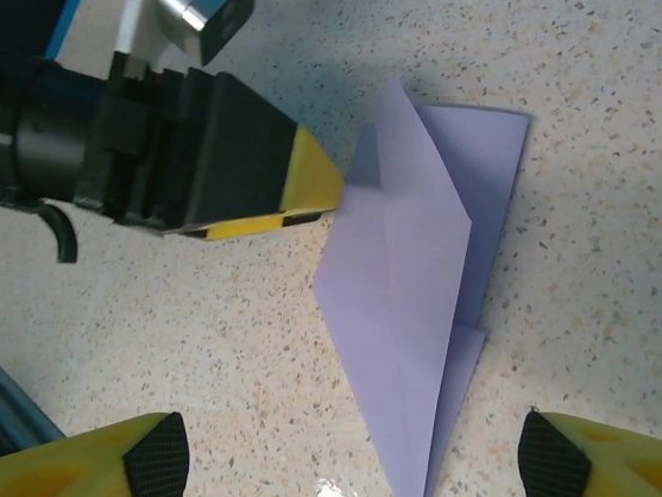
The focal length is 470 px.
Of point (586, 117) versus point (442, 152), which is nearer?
point (586, 117)

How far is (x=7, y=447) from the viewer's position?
1.309ft

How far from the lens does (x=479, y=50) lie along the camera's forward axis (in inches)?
9.67

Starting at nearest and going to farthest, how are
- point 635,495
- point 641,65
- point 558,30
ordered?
1. point 635,495
2. point 641,65
3. point 558,30

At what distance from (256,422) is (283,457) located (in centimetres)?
2.7

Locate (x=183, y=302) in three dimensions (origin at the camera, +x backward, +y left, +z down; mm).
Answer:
(-327, 103, 38)

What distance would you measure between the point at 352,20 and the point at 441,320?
0.687 feet

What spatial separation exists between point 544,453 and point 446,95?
0.208 meters

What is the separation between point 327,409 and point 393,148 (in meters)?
0.141

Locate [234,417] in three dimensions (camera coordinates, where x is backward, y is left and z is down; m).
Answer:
(-0.272, 0.056, 0.100)

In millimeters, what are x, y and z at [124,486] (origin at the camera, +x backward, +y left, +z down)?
(-71, 32, 37)

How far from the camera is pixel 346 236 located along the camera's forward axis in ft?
0.859

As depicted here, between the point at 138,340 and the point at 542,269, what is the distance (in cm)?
28.2

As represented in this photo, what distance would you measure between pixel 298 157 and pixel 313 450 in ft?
0.488

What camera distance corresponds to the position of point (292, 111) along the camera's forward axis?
317 mm

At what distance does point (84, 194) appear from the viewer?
161 mm

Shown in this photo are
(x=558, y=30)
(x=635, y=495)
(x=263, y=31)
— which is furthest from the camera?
(x=263, y=31)

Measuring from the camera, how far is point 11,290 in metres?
0.491

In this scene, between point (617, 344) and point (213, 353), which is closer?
point (617, 344)

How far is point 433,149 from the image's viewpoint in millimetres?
230

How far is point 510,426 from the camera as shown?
7.34 inches

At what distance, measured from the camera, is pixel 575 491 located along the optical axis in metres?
0.070

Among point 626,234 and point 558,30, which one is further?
point 558,30
